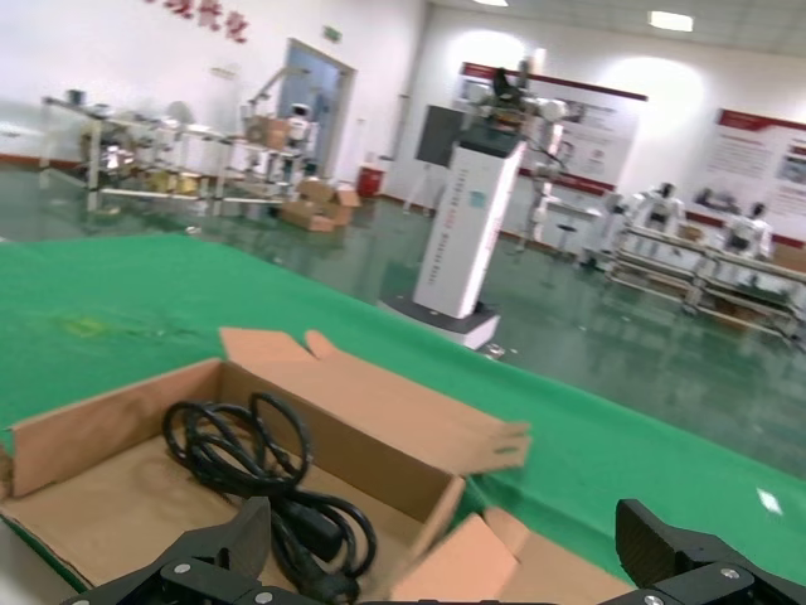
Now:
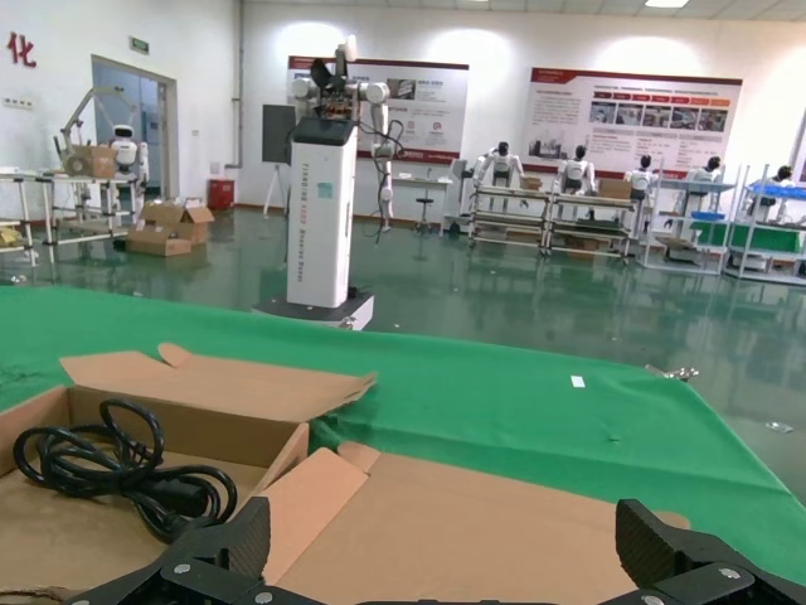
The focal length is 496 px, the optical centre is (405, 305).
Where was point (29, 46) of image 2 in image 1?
[245, 24]
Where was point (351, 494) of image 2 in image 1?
[500, 584]
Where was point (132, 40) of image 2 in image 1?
[327, 30]
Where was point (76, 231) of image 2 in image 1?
[240, 191]
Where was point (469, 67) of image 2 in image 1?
[647, 98]
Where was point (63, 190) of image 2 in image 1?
[239, 154]
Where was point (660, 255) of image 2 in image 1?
out of view
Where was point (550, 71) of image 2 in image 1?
[743, 115]
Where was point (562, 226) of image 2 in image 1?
[716, 286]
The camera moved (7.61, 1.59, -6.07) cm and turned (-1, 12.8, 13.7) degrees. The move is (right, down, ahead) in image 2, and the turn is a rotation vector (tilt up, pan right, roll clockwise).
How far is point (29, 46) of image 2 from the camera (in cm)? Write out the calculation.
In image 1: (245, 24)
Lens distortion: small
Corrected for the turn = (245, 24) rotated by (1, -12.8, -13.7) degrees = (34, 43)
Shift in x = 34 − 29 = 5 px, too small to triangulate
Depth by eye ≈ 445.2 cm
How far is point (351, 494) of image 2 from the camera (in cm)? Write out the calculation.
In image 1: (500, 584)
Lens distortion: small
Corrected for the turn = (500, 584) rotated by (1, -12.8, -13.7) degrees = (448, 548)
Shift in x = 448 − 351 = 97 px
Pixels from centre = 448 − 405 = 43 px
Depth = (focal length × move right − pixels from centre × move ahead) ÷ shift = (496 × 7.61 − 43 × (-6.07)) ÷ 97 = (3774.56 − (-261.01)) ÷ 97 = 4035.57 ÷ 97 = 41.6 cm
